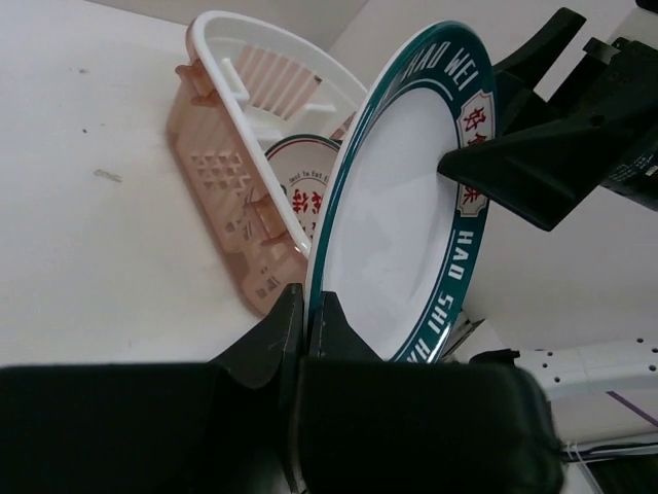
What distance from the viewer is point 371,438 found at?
1.17 inches

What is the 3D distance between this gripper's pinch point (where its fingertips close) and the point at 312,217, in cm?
34.0

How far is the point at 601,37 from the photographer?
647 mm

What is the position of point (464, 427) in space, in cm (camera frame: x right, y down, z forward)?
(1.0, 1.3, 3.0)

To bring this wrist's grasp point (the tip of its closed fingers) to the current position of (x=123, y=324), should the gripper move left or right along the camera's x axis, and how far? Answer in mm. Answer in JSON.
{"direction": "left", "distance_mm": 200}

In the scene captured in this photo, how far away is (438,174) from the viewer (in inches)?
9.30

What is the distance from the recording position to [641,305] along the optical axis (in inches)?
27.15

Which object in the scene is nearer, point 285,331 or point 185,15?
point 285,331

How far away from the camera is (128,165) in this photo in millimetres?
497

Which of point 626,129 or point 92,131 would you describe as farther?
point 92,131

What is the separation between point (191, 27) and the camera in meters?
0.444

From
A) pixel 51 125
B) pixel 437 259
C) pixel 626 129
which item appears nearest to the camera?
pixel 626 129

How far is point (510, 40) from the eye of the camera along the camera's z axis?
733 mm

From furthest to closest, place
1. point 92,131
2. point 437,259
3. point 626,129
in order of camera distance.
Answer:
point 92,131, point 437,259, point 626,129

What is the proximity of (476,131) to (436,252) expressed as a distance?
0.078m

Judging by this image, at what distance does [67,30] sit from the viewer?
536 mm

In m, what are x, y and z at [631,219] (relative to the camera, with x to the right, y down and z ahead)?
(0.509, -0.052, 0.672)

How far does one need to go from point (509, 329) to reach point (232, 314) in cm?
61.5

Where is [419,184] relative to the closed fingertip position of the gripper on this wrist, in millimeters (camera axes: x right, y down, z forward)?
(57, -53, 76)

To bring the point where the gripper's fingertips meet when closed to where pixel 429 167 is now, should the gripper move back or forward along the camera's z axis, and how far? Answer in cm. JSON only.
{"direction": "forward", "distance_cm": 7.6}

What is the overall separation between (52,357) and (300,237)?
24.4cm

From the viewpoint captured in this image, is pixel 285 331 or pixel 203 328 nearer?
pixel 285 331

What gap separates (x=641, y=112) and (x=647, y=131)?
1.2 centimetres

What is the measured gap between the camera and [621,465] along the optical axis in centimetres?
71.2

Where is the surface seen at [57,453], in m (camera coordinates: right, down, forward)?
(-0.020, 0.015, 0.029)

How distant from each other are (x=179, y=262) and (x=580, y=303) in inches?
27.82

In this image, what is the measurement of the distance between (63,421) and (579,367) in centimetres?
59.4
